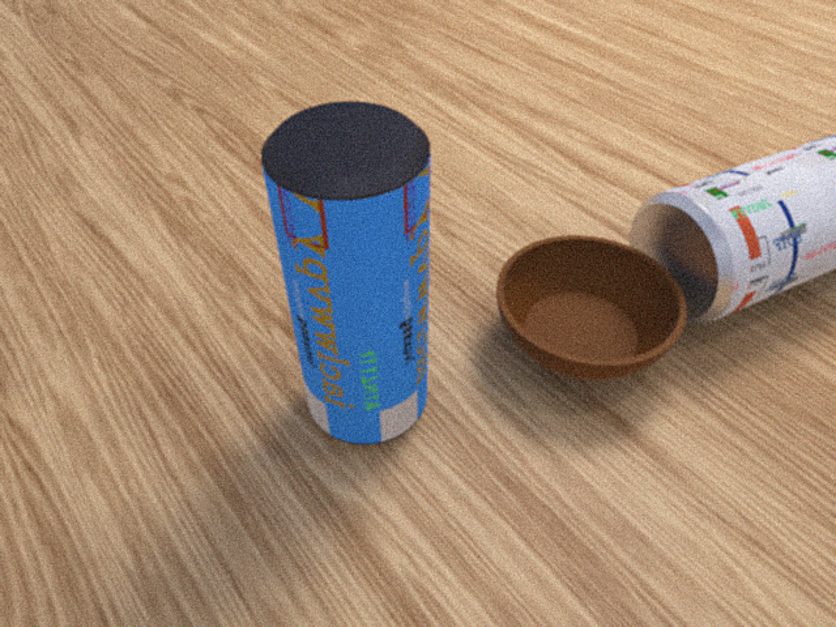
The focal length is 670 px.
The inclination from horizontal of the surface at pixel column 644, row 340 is 47°.
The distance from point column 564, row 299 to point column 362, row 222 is 17cm.
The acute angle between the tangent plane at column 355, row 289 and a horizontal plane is 90°.
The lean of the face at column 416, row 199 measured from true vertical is 0°.
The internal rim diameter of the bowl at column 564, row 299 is 8cm.
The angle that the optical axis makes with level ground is 45°.
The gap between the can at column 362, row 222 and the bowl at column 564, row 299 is 4cm.
